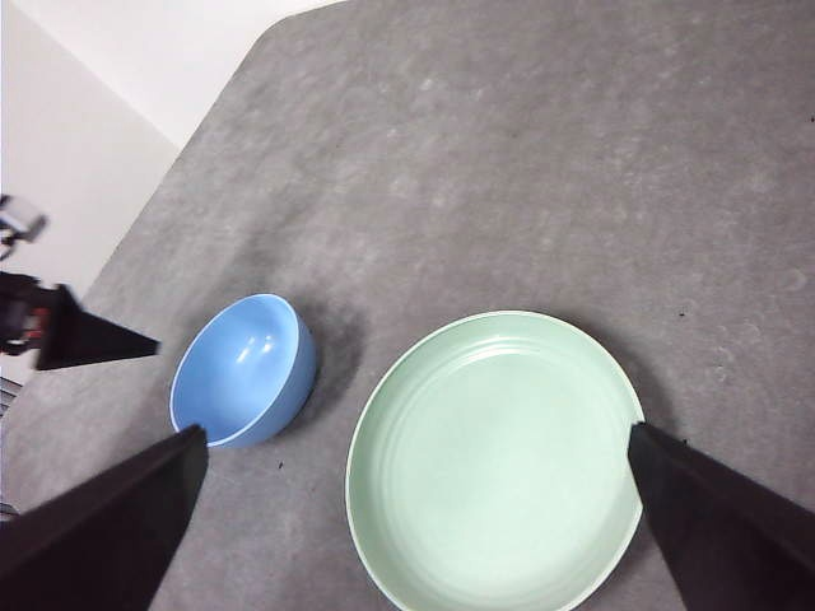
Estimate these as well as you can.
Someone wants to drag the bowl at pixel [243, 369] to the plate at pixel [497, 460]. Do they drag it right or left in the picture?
right

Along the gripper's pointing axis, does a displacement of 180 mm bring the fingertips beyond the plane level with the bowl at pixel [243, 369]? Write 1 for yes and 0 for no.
0

